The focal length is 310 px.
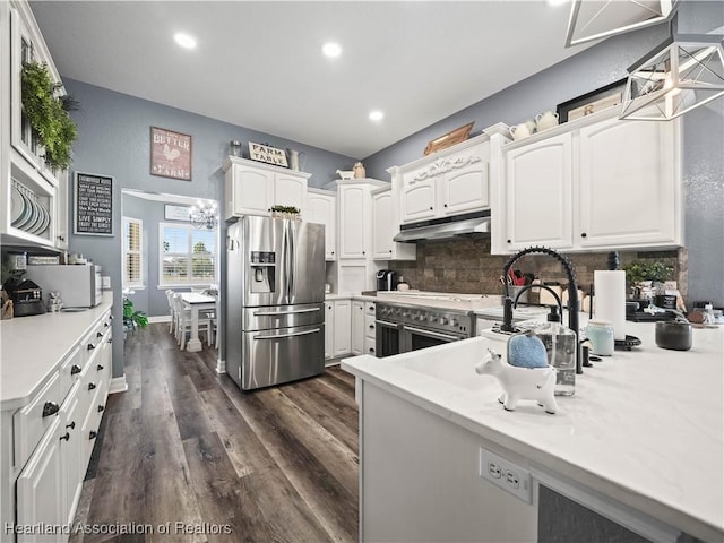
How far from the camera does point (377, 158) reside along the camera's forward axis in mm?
4781

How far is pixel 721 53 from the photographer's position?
1264mm

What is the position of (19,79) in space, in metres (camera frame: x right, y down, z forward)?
(-1.66, -0.93, 1.50)

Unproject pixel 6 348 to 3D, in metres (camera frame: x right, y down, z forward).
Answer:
(-1.36, 0.30, 1.18)

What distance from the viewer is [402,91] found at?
10.4 feet

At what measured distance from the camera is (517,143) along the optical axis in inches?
105

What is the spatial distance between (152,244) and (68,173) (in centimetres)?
492

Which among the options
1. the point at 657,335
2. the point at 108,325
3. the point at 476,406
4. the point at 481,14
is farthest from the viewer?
the point at 108,325

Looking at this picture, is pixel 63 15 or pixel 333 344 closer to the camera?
pixel 63 15

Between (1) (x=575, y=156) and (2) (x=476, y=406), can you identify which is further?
(1) (x=575, y=156)

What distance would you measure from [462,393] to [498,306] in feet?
7.38

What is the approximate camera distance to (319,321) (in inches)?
143

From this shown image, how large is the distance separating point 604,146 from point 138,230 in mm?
8227

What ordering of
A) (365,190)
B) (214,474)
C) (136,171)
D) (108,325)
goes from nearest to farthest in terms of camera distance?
(214,474) < (108,325) < (136,171) < (365,190)

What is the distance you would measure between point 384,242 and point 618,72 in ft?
8.79

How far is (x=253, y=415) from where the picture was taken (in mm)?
2602

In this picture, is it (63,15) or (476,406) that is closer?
(476,406)

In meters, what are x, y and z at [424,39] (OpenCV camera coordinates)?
(0.50, -1.84, 2.44)

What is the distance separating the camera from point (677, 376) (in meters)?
0.91

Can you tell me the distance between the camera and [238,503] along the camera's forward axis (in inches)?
63.7

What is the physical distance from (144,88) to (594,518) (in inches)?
168

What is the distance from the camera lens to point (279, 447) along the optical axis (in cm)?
213

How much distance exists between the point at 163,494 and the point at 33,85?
7.33ft
